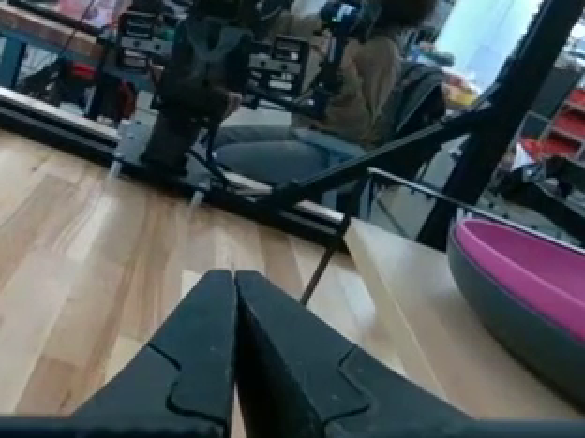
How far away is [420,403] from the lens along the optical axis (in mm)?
66

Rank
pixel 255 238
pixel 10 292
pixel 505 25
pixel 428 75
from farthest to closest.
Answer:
pixel 505 25, pixel 428 75, pixel 255 238, pixel 10 292

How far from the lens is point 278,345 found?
0.251 ft

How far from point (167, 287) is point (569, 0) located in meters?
0.579

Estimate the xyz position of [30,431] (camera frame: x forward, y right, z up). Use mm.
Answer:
(33, -15, -12)

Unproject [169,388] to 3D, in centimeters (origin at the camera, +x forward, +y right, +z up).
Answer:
(6.3, -1.3, -1.8)

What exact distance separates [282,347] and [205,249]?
0.572m

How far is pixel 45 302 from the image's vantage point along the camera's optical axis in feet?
1.402

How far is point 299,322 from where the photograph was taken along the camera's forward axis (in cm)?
8.3

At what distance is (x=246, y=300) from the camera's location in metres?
0.091

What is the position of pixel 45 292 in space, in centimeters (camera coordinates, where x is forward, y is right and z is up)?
(43.7, -18.6, -5.7)

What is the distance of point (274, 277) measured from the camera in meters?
0.652

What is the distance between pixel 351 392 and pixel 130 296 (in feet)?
1.474

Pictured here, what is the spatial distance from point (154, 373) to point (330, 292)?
24.46 inches

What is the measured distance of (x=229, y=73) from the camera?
567mm

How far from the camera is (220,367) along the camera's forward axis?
2.71 inches

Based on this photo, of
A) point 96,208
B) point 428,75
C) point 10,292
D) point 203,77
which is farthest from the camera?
point 428,75

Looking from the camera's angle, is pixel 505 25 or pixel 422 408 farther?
pixel 505 25

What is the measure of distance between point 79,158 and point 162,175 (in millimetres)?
107

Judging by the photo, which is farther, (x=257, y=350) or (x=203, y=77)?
(x=203, y=77)

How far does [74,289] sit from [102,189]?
9.16 inches

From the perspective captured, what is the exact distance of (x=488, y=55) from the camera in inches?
188.53

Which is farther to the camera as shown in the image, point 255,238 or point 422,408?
point 255,238
